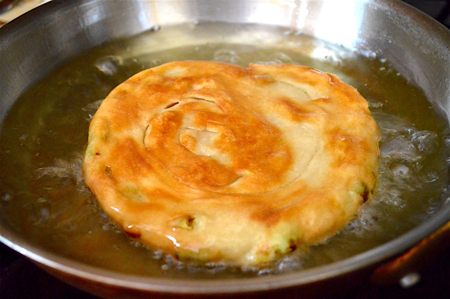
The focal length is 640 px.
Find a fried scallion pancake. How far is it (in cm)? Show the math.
Position in the image: (231, 160)
Opposite edges: (83, 164), (378, 155)
Size in pixels = sqrt((378 - 83)^2 + (164 - 155)^2) = 295 px
Physical size: about 17.5 cm
Depth = focal length * physical size / size in pixels = 640 * 17.5 / 295 = 38.0 cm
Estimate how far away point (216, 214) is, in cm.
34.9
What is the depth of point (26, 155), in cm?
41.2
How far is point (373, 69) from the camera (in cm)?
49.5
